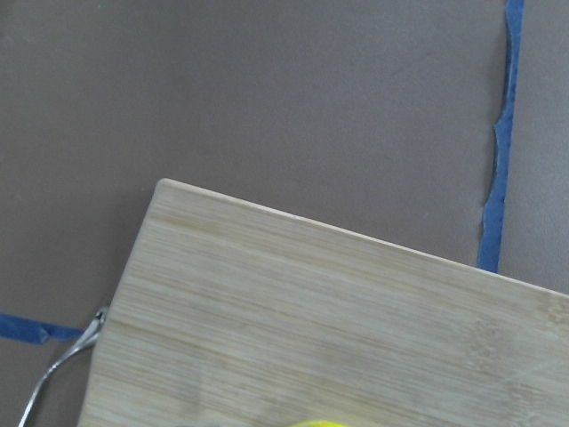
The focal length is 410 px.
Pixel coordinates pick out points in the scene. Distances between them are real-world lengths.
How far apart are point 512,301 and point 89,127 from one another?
21.6 cm

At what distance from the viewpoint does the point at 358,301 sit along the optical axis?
17.7 cm

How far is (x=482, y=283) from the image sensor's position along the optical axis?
0.180 metres

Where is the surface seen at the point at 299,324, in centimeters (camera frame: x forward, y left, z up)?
(17.5, -0.6, -4.8)

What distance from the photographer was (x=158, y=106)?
211 mm

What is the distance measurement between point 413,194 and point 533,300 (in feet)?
0.228

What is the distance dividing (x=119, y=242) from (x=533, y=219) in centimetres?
20.2

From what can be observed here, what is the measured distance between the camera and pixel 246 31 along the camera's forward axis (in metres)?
0.220

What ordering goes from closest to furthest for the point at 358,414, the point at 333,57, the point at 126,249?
the point at 358,414
the point at 126,249
the point at 333,57

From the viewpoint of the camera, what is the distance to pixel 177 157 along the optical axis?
8.10 inches

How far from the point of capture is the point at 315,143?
8.19 inches

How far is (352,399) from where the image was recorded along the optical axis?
0.170 metres

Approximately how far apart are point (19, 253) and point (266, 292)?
0.121m

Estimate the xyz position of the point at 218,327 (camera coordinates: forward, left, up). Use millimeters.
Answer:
(174, 28, -49)

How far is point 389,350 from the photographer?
0.570 feet

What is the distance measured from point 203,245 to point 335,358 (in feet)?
0.245

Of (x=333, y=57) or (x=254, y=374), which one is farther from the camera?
(x=333, y=57)

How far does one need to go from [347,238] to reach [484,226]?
0.072 metres

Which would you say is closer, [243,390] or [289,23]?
[243,390]

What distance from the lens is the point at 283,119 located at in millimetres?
210

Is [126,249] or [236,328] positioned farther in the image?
[126,249]

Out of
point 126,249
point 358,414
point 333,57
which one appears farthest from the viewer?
point 333,57

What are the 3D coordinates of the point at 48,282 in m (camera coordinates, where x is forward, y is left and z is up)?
(0.193, 0.111, -0.033)
